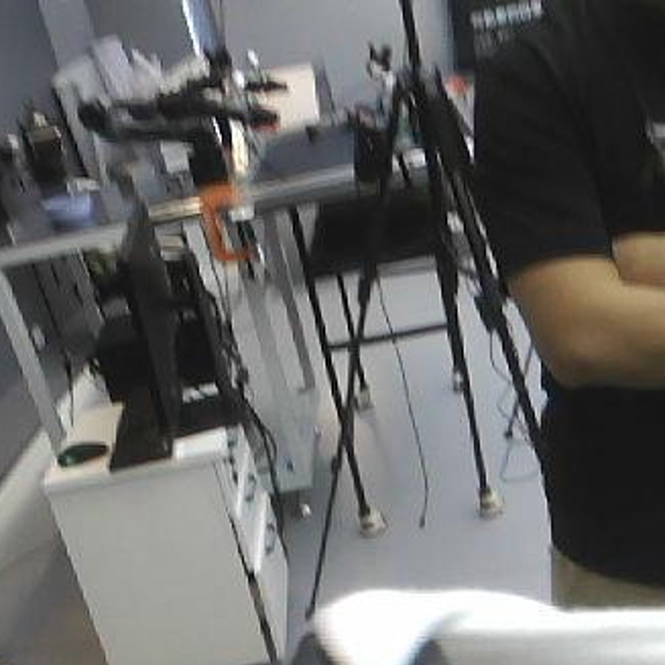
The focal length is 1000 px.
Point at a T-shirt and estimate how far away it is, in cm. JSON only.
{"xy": [627, 121], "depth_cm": 80.2}
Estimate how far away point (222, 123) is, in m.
2.54
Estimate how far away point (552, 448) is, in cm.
101.0
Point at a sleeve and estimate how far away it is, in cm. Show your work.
Pixel: (535, 194)
Endpoints: (503, 51), (553, 256)
Size in pixels = √((553 − 503)² + (256 − 51)²) = 211 px
Actual size ≈ 17.6 cm
Distance = focal length × actual size ÷ size in pixels = 1000 × 17.6 ÷ 211 = 83.4 cm
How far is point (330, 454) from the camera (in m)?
3.34
